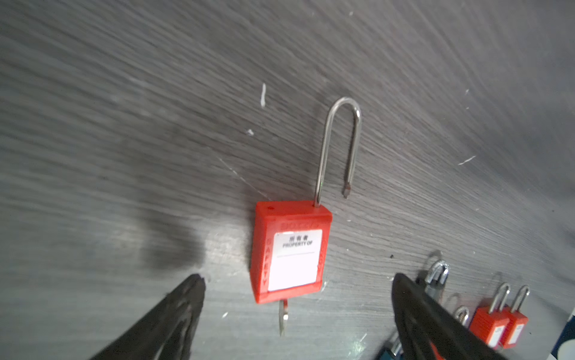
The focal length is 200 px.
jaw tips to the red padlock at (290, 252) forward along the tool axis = 1.3 cm.
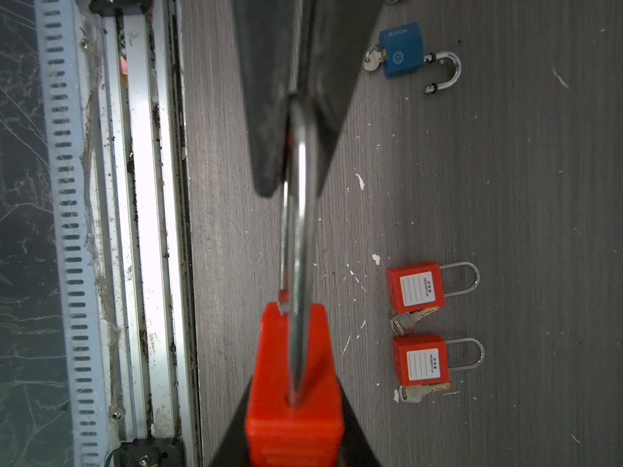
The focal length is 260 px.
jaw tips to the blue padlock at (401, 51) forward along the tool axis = 22.9 cm.
